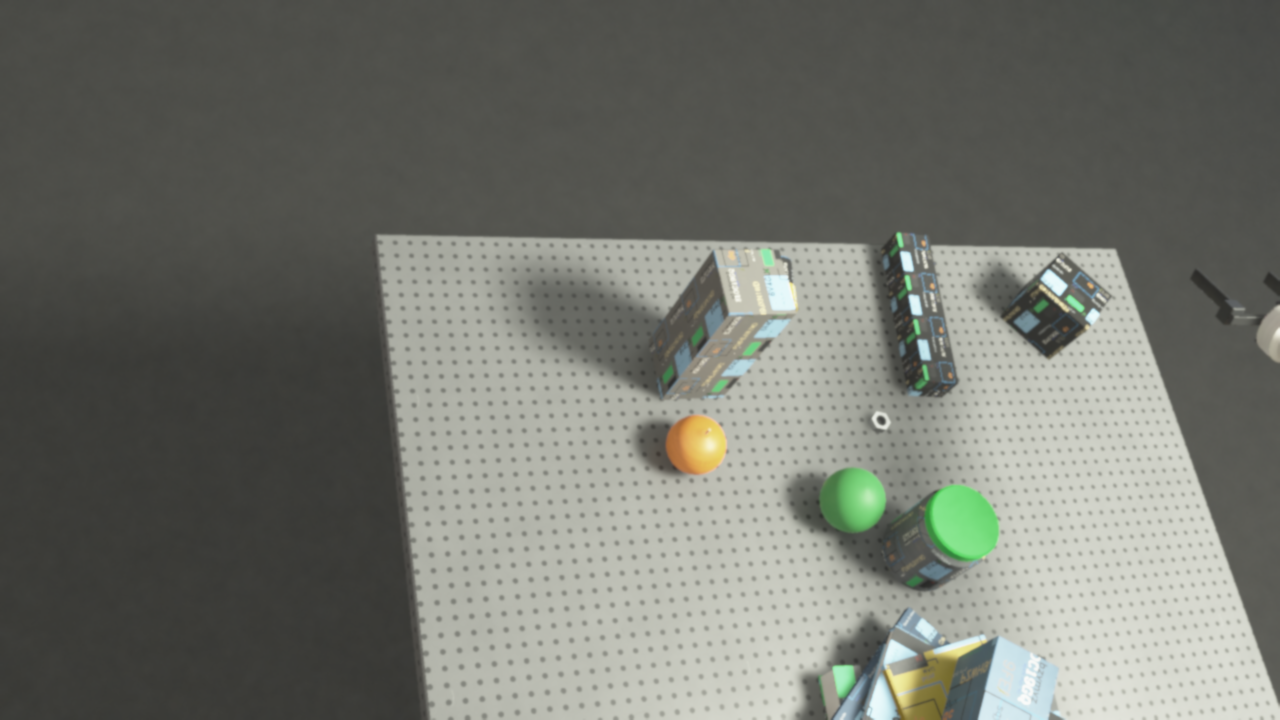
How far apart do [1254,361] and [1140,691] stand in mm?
1809

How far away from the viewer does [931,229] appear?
2.942 m

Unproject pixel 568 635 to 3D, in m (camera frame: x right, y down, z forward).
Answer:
(-0.067, 0.257, 1.317)

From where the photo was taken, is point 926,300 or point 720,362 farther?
point 926,300

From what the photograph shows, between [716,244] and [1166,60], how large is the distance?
2296mm

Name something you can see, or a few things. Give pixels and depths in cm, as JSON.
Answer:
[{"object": "box", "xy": [721, 323], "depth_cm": 132.3}]

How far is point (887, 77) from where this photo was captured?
3.103 m

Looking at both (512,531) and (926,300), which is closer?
(512,531)

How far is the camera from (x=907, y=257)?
5.284ft

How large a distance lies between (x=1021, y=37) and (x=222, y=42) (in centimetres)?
181.9

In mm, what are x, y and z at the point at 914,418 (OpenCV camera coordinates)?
(304, 65, 1560)

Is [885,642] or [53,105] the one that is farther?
[53,105]

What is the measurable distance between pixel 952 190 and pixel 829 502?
1732 mm

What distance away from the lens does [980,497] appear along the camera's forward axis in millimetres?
1411

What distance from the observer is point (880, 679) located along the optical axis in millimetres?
1335

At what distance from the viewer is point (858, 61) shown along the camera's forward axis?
3096 mm

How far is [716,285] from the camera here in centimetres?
133.0

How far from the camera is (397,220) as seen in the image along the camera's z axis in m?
2.532
